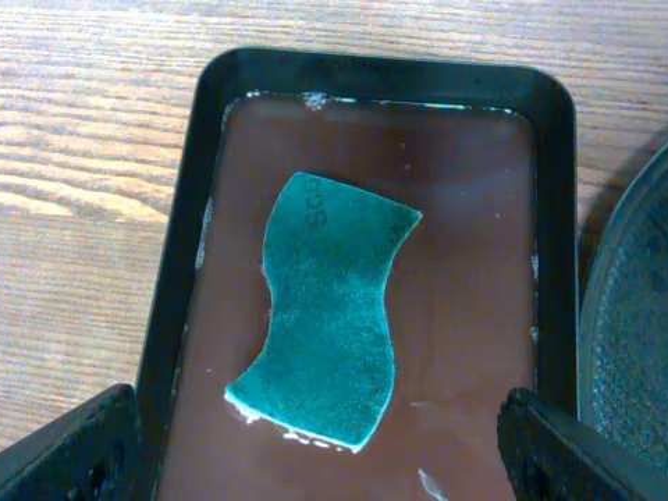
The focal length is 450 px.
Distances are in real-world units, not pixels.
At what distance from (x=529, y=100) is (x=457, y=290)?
10.6 centimetres

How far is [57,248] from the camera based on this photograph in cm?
25.0

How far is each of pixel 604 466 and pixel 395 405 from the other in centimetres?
16.0

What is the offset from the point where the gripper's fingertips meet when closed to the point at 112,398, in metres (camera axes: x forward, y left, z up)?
(-0.011, 0.038, 0.006)

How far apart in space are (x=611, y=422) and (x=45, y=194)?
326mm

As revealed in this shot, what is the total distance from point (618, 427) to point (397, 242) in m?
0.136

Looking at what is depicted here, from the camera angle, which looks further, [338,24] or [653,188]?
[338,24]

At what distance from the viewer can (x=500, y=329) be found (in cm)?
22.5

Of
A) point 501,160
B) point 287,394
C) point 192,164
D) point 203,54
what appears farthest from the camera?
point 203,54

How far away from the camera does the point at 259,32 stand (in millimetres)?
284

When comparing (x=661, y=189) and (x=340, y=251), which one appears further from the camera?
(x=661, y=189)

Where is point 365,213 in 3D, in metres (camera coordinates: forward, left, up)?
(0.217, -0.015, 0.018)

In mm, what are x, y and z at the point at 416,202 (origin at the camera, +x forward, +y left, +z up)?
(243, -44, 26)

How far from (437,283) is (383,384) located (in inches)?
2.39

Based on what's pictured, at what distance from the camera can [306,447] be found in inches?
8.44

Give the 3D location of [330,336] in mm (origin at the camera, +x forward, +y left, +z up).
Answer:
(207, 2, -39)

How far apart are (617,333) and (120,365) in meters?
0.254

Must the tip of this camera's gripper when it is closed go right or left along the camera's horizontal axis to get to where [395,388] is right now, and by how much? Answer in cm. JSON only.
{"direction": "right", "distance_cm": 3.4}

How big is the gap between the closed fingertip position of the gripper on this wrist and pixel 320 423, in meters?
0.109

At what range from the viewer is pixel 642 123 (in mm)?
261

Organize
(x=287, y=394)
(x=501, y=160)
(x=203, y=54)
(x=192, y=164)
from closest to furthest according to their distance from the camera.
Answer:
(x=287, y=394)
(x=192, y=164)
(x=501, y=160)
(x=203, y=54)

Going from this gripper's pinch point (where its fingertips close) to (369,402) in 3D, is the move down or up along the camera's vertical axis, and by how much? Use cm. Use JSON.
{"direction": "down", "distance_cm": 3.3}

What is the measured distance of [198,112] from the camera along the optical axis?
0.225 meters

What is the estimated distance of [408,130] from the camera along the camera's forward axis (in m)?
0.253

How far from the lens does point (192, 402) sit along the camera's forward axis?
0.720 feet

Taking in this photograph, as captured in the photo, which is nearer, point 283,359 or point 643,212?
point 283,359

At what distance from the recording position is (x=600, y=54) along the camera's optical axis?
0.273m
